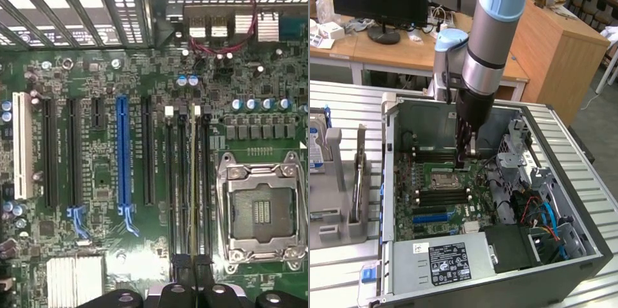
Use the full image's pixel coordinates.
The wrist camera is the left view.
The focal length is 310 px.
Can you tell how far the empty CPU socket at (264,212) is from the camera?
~261 mm.
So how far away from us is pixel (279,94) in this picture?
~263 mm.
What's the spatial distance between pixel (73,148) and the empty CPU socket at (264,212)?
~171 mm.
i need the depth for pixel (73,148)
~269 mm.
